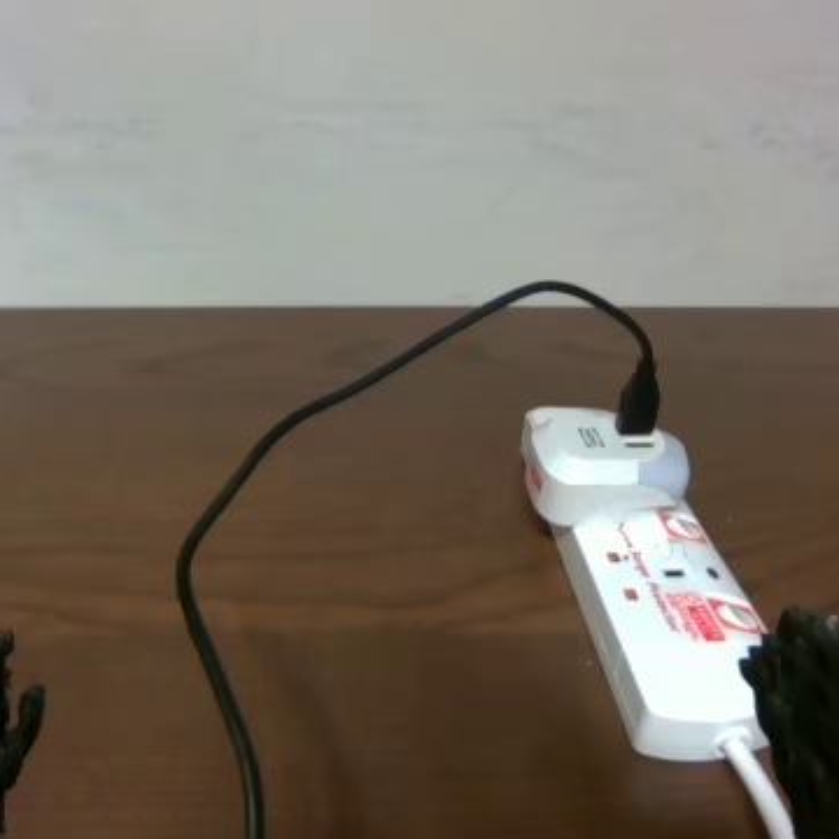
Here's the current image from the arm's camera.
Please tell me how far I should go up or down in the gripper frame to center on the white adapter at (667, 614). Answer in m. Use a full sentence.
The up/down offset of the white adapter at (667, 614) from the tool axis, in the gripper frame, is 0.12 m down.
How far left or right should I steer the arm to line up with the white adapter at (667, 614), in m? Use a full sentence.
The lateral shift required before the jaws line up with the white adapter at (667, 614) is 0.12 m right.
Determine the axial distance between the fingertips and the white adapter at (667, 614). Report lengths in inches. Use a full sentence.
The approach depth from the fingertips to the white adapter at (667, 614) is about 7 in.
